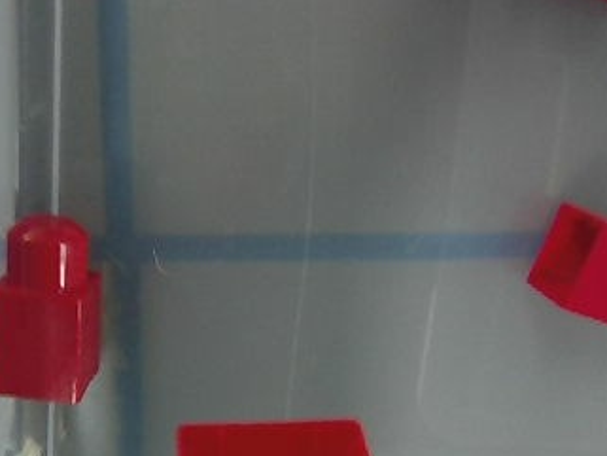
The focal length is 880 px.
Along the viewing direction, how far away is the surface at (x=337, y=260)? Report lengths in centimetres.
31.4 cm.
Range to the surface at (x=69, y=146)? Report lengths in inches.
11.4 in.
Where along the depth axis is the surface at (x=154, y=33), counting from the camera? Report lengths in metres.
0.287 m.
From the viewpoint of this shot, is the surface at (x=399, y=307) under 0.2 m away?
No.
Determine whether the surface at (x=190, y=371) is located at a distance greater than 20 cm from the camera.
Yes.
